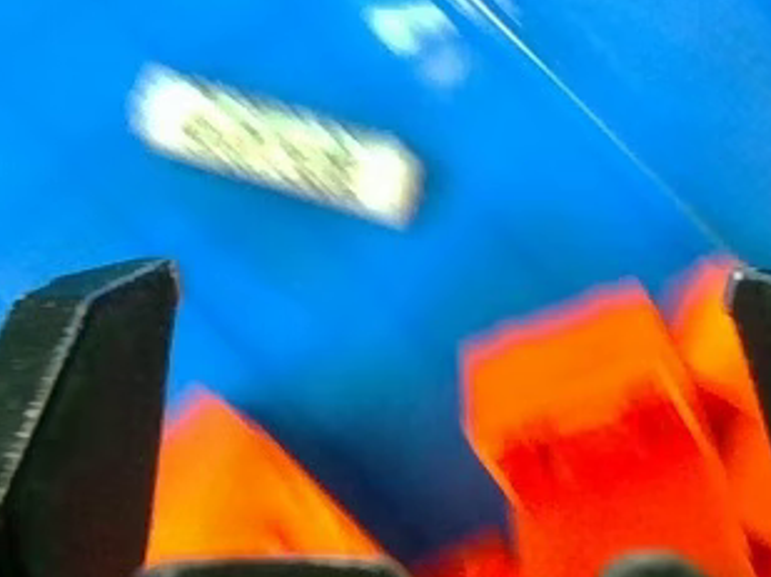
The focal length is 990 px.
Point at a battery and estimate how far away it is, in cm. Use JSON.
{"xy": [275, 146], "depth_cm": 16.6}
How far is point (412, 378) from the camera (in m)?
0.164
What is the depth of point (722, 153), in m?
0.160
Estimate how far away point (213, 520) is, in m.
0.131
